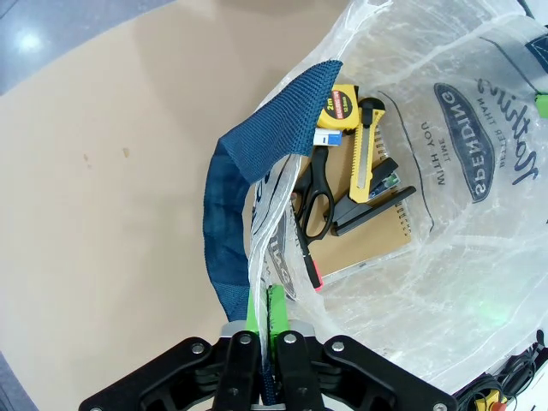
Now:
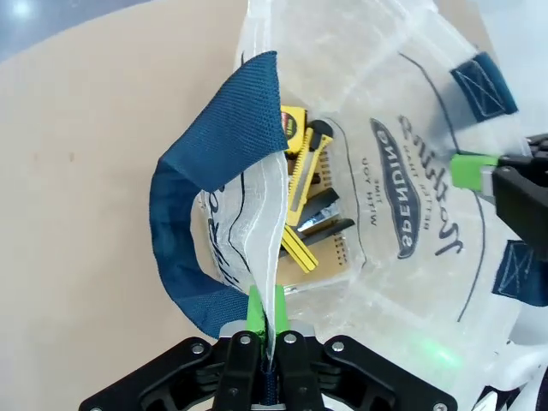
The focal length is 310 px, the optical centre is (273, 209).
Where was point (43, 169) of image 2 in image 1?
[98, 167]
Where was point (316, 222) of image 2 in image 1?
[378, 193]
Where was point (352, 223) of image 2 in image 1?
[414, 190]
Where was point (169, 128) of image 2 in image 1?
[227, 114]
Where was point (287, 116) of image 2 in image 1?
[340, 94]
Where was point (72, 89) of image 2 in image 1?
[121, 86]
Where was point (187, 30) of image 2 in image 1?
[230, 21]
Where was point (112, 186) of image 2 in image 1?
[175, 176]
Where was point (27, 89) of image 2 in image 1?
[72, 92]
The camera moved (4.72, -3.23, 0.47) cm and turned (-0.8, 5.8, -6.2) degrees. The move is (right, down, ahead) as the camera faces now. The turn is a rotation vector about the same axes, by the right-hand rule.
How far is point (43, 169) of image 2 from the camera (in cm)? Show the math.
In image 1: (98, 167)
Lens distortion: too large to triangulate
Estimated depth ≈ 32.4 cm
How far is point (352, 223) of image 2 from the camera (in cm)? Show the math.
In image 1: (414, 190)
Lens distortion: too large to triangulate
Estimated depth ≈ 38.9 cm
